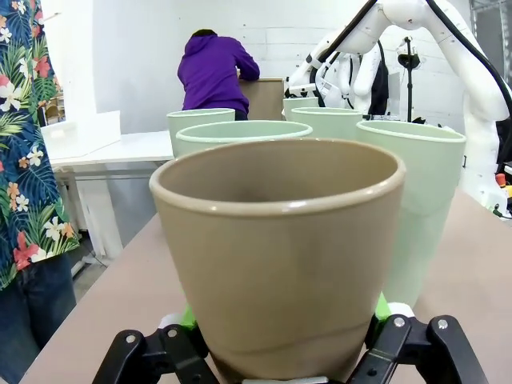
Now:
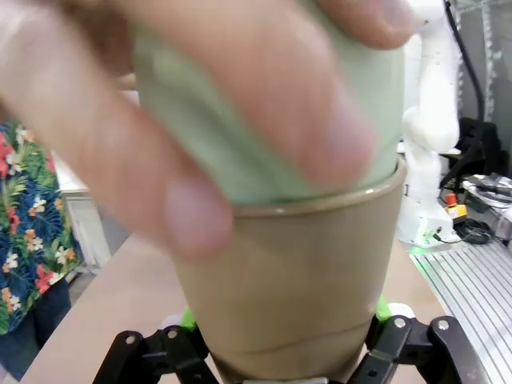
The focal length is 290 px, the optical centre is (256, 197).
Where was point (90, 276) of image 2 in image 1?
[99, 267]
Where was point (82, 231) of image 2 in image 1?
[92, 217]
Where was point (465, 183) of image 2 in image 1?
[507, 167]
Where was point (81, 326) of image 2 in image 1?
[114, 306]
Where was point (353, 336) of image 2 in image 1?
on the gripper
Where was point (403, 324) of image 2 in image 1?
on the gripper
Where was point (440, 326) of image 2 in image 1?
on the gripper
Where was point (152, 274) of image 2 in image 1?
hidden
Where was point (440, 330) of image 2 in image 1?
on the gripper
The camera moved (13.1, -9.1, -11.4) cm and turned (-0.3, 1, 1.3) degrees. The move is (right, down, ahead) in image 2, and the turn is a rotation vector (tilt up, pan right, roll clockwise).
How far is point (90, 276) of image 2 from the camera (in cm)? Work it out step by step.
In image 1: (99, 267)
Lens distortion: too large to triangulate
Estimated depth: about 195.7 cm
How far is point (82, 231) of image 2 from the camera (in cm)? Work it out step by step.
In image 1: (92, 217)
Lens distortion: too large to triangulate
Estimated depth: about 194.4 cm
